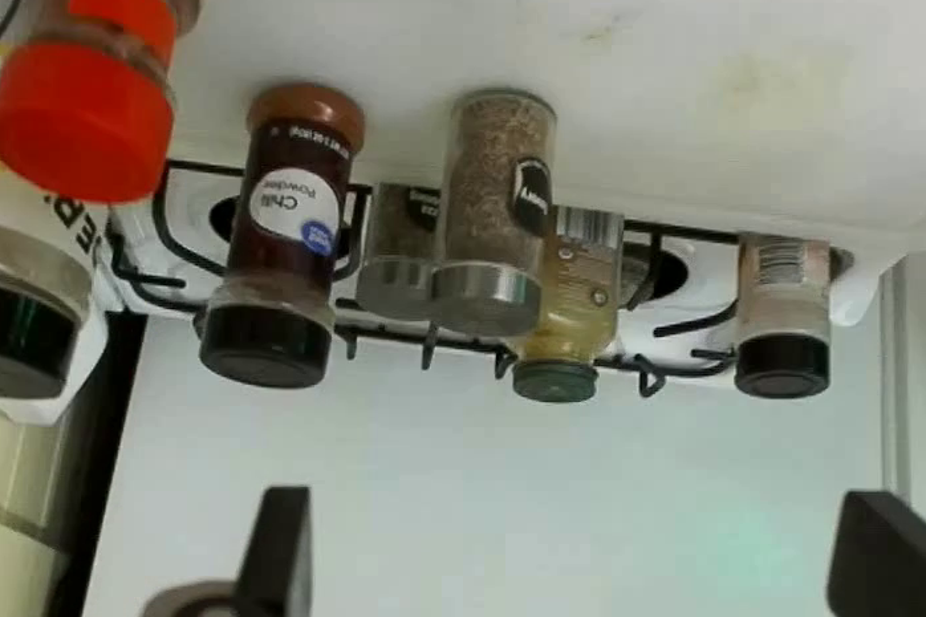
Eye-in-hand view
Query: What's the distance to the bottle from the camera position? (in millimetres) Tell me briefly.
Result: I'd estimate 365mm.
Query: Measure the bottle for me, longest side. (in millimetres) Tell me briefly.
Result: That's around 121mm.
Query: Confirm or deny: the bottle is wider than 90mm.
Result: No
